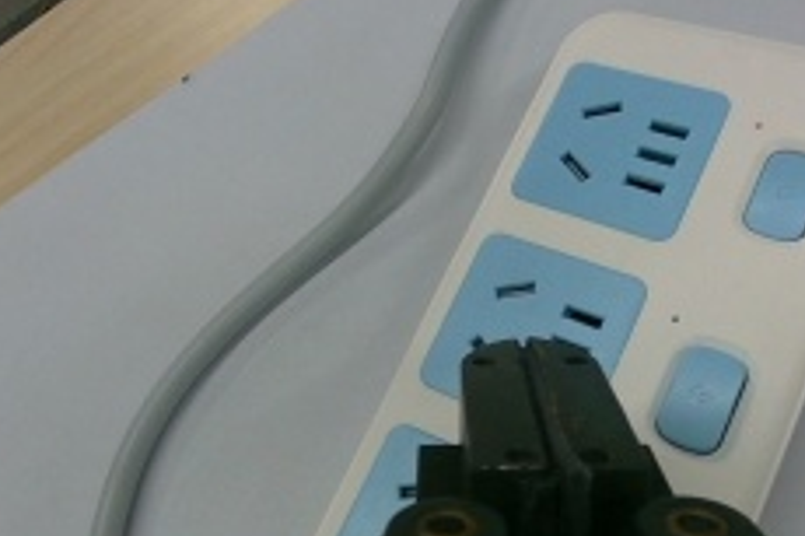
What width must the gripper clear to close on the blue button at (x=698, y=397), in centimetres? About 1.2 centimetres across.
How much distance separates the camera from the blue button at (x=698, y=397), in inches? Close to 5.1 inches.
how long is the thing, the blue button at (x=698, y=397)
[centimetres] 1.8 centimetres end to end.
